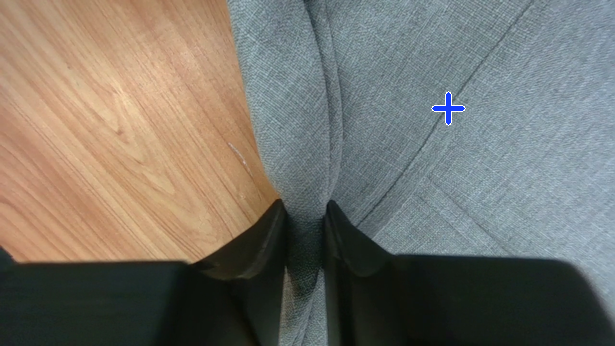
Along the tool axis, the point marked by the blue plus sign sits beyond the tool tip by three centimetres.
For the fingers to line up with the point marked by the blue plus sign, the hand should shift seven centimetres to the right.
